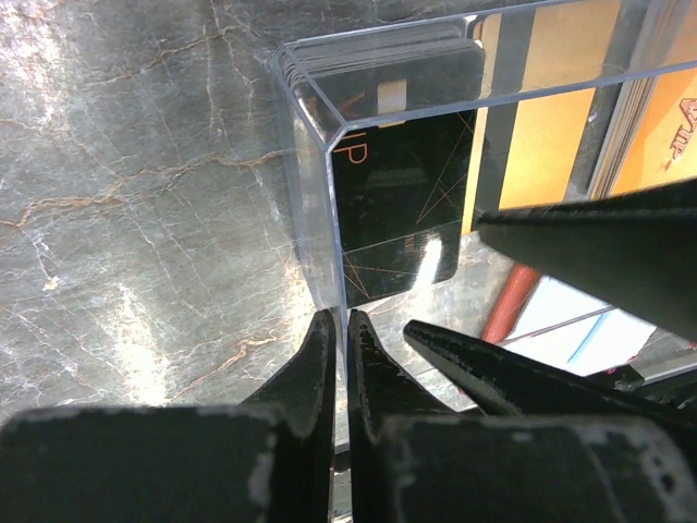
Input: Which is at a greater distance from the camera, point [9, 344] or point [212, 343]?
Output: point [212, 343]
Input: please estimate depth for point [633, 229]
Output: 10.6 cm
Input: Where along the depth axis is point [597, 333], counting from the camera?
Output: 30.3 cm
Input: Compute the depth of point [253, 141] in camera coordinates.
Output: 15.4 cm
